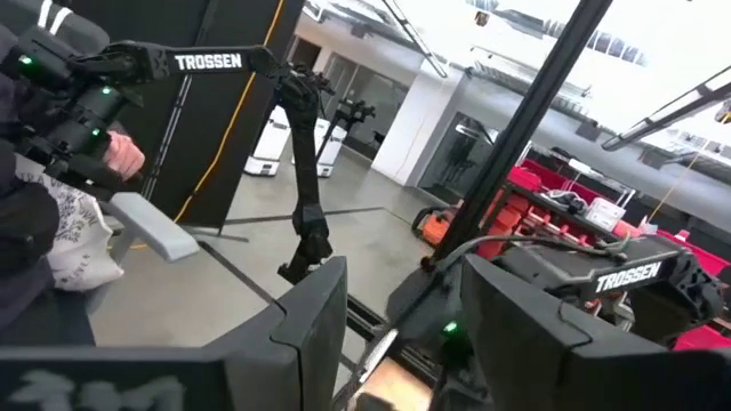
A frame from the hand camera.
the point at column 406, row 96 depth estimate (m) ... 5.44
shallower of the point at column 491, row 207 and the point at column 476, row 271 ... point at column 476, row 271
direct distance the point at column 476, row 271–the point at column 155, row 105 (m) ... 2.16
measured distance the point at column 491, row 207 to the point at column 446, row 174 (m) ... 3.12
